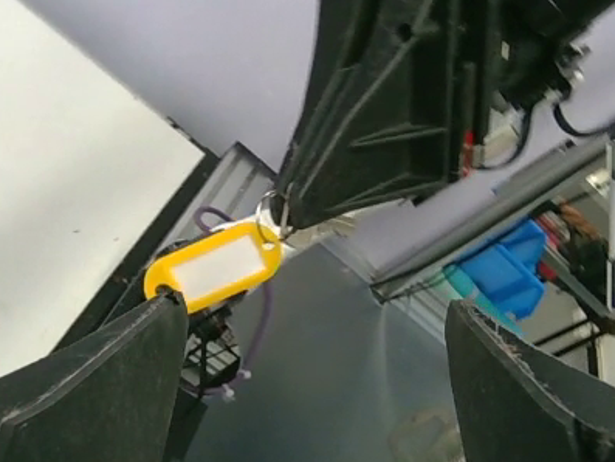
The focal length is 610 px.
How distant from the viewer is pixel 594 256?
4.472 ft

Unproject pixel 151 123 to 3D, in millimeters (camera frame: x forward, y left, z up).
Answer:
(783, 198, 136)

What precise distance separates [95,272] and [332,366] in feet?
1.027

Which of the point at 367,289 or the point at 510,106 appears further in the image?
the point at 367,289

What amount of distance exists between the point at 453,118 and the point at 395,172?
33mm

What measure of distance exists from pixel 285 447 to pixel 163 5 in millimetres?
542

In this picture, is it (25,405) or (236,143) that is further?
(236,143)

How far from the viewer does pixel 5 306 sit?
565 millimetres

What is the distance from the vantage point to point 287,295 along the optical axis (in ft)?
2.574

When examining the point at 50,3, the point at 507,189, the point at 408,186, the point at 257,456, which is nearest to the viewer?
the point at 408,186

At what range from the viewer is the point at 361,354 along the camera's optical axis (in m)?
0.814

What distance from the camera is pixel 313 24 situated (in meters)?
0.711

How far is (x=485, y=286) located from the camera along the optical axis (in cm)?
107.8

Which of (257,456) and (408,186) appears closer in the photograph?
(408,186)

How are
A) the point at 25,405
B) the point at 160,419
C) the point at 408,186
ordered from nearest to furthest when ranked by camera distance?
the point at 25,405, the point at 160,419, the point at 408,186

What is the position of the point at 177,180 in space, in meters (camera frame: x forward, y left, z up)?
(0.764, 0.161, 0.062)

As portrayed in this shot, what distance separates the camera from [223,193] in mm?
801

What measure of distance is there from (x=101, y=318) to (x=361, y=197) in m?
0.459

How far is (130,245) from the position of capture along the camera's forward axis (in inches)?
26.70

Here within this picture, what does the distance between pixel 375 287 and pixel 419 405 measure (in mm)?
176

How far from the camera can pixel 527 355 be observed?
10.1 centimetres

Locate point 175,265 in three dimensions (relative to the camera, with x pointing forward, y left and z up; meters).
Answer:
(0.207, 0.044, -0.012)

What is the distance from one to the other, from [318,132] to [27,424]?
0.526 feet
